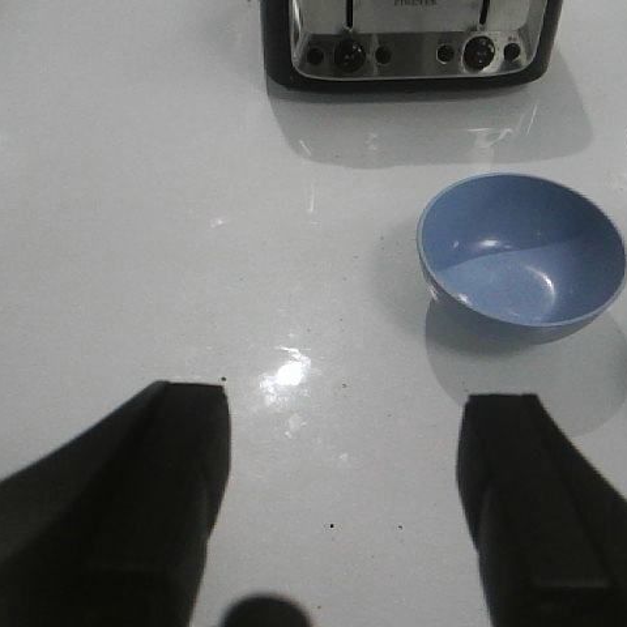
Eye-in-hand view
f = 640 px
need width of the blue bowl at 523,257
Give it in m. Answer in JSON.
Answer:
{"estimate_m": 0.131}
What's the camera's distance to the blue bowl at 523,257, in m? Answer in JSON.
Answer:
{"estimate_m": 0.473}
